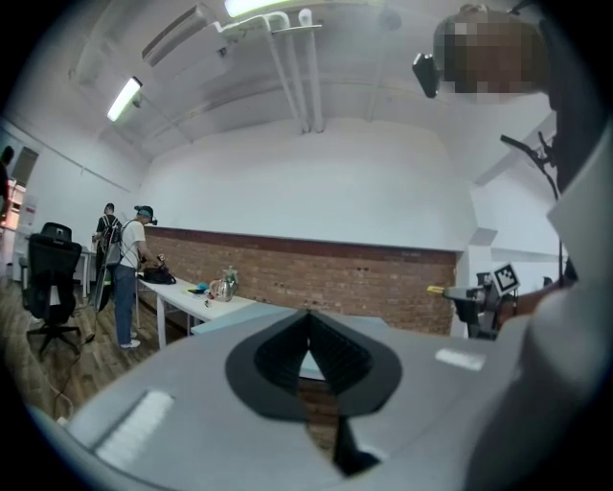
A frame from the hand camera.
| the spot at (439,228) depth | 1.10 m |
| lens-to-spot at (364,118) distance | 1.46 m |
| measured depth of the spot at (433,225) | 1.12 m |
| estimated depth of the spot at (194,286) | 1.41 m |
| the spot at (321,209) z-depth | 1.29 m |
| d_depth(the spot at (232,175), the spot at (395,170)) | 0.26 m |
